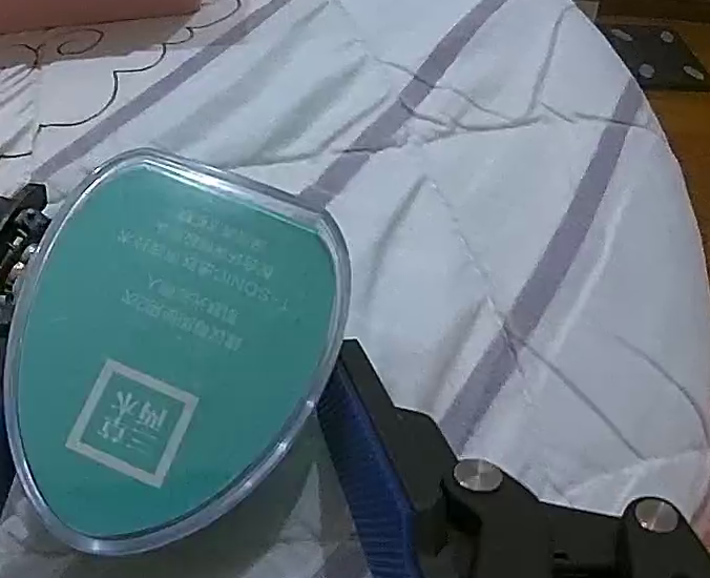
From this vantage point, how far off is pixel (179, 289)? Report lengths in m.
0.098 meters
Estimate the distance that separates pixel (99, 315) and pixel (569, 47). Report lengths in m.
0.180 meters
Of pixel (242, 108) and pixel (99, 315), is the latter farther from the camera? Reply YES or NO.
NO
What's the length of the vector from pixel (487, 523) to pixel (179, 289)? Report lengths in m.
0.058 meters
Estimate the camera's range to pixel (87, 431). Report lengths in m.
0.086 meters
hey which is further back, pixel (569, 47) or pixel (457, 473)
pixel (569, 47)
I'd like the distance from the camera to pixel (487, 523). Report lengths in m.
0.077 meters
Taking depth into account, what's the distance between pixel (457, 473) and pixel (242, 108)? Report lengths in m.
0.126 meters
